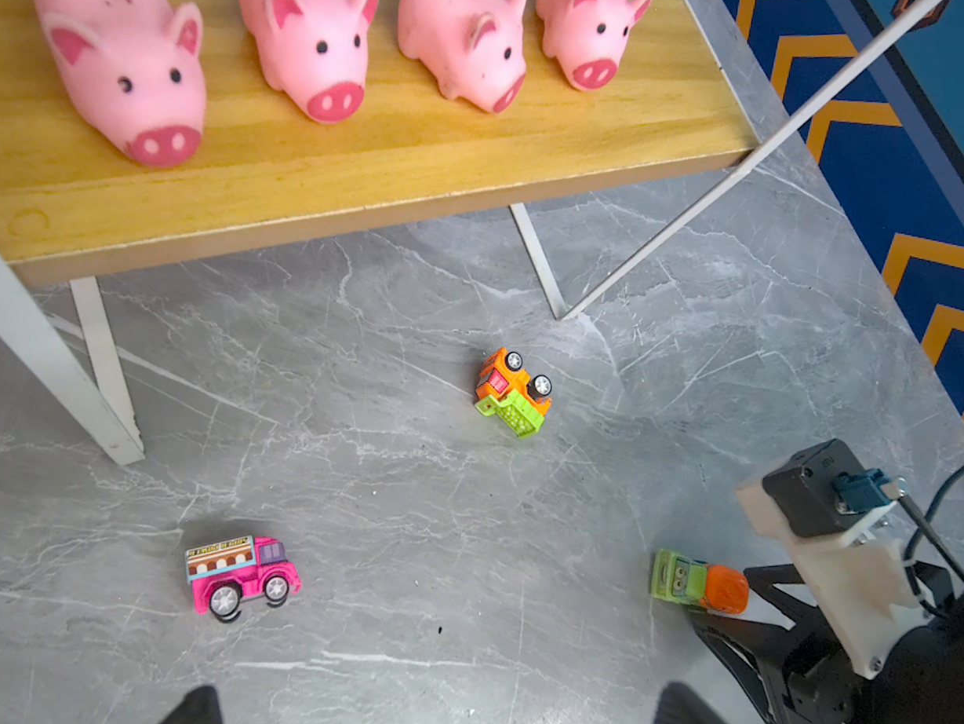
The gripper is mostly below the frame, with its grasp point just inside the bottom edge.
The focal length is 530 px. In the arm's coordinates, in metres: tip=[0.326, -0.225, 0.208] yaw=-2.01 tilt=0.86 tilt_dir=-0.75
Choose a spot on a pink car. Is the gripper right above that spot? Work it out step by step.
Pink car: pixel (241, 577)
Where the gripper would land: (308, 652)
Gap right in the image: about -0.035 m
Gap up in the image: about 0.033 m
Image right, in the arm's axes = (cos(yaw), sin(yaw)) = (cos(-2.01), sin(-2.01)) = (-0.425, -0.905)
Image up, in the arm's axes = (-sin(yaw), cos(yaw)) = (0.905, -0.425)
Move = gap right * image right + gap up * image up = -0.035 * (-0.425, -0.905) + 0.033 * (0.905, -0.425) = (0.045, 0.018) m
Target = tip + move = (0.326, -0.225) + (0.045, 0.018) = (0.371, -0.207) m
Distance to move = sqrt(0.045^2 + 0.018^2) = 0.048 m
Lined up (within 0.02 m)? 0.048 >= 0.02, so no
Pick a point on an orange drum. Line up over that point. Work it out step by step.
Orange drum: pixel (678, 581)
Where the gripper would land: (308, 652)
Gap right in the image: about 0.229 m
Gap up in the image: about 0.033 m
Image right, in the arm's axes = (cos(yaw), sin(yaw)) = (cos(-2.01), sin(-2.01)) = (-0.425, -0.905)
Image up, in the arm's axes = (-sin(yaw), cos(yaw)) = (0.905, -0.425)
Move = gap right * image right + gap up * image up = 0.229 * (-0.425, -0.905) + 0.033 * (0.905, -0.425) = (-0.067, -0.221) m
Target = tip + move = (0.326, -0.225) + (-0.067, -0.221) = (0.259, -0.446) m
Distance to move = sqrt((-0.067)^2 + (-0.221)^2) = 0.231 m
Lined up already (within 0.02 m)? 0.231 >= 0.02, so no
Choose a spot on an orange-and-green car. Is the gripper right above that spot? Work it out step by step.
Orange-and-green car: pixel (514, 393)
Where the gripper would land: (308, 652)
Gap right in the image: about 0.108 m
Gap up in the image: about 0.134 m
Image right, in the arm's axes = (cos(yaw), sin(yaw)) = (cos(-2.01), sin(-2.01)) = (-0.425, -0.905)
Image up, in the arm's axes = (-sin(yaw), cos(yaw)) = (0.905, -0.425)
Move = gap right * image right + gap up * image up = 0.108 * (-0.425, -0.905) + 0.134 * (0.905, -0.425) = (0.075, -0.155) m
Target = tip + move = (0.326, -0.225) + (0.075, -0.155) = (0.401, -0.380) m
Distance to move = sqrt(0.075^2 + (-0.155)^2) = 0.172 m
Lined up (within 0.02 m)? 0.172 >= 0.02, so no
